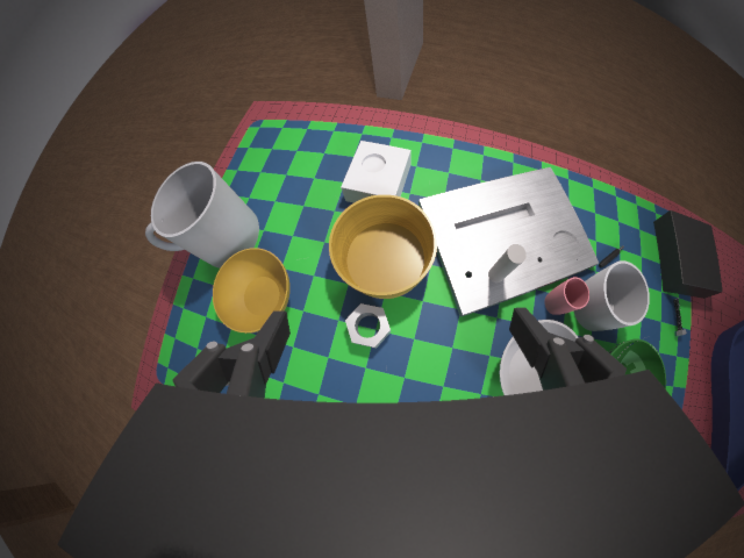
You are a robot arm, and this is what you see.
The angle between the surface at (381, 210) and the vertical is 8°.
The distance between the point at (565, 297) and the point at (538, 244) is 3in.
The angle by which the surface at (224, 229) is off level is 90°.
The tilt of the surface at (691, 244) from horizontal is 0°.
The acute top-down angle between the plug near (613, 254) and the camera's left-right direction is 28°.
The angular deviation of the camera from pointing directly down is 16°.
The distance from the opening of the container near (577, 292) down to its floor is 2in.
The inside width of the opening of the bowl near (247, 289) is 3in.
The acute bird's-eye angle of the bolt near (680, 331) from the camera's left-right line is 89°.
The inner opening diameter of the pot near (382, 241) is 4in.
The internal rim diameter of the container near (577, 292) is 1in.
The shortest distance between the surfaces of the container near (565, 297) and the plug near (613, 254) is 3in.
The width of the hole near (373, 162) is 1in.
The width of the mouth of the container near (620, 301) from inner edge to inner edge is 2in.
